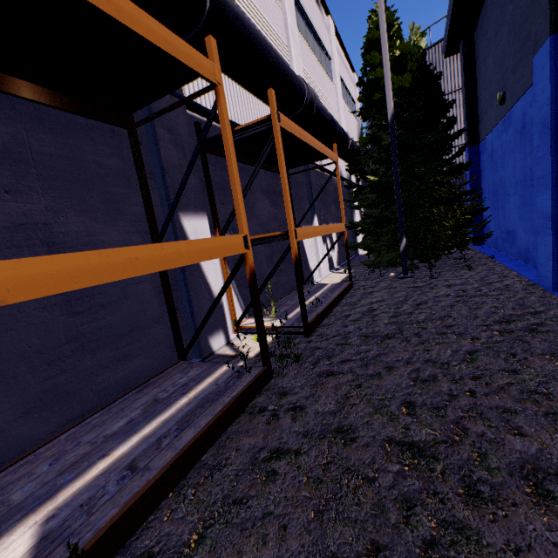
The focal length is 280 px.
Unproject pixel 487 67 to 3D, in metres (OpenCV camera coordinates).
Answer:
(8.54, -8.65, 11.41)

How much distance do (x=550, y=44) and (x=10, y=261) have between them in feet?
29.2

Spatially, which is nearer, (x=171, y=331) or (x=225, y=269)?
(x=171, y=331)

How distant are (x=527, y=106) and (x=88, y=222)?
36.9 ft

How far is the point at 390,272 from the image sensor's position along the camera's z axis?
11461mm

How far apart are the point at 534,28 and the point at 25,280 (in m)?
9.71

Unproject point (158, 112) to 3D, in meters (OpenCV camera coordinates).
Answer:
(-1.82, -2.50, 4.20)

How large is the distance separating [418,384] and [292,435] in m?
1.78

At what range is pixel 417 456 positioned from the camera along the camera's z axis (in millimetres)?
2533

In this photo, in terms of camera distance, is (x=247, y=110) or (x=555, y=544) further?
(x=247, y=110)

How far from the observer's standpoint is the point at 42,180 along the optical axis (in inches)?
137

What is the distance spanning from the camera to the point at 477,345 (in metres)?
4.36

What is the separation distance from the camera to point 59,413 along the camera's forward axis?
347 cm

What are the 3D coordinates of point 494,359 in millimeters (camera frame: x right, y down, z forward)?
(3011, 1125, 3893)

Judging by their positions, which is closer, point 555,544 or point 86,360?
point 555,544

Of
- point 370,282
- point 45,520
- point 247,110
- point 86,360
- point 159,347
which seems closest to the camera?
point 45,520

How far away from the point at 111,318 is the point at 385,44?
36.3 ft

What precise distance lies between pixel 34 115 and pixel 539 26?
30.2ft

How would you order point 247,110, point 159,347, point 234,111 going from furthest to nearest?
point 247,110 > point 234,111 > point 159,347

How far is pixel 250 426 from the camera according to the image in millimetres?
3301

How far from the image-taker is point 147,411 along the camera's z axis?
3586mm

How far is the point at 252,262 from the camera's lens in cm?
407

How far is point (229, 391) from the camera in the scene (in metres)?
3.73
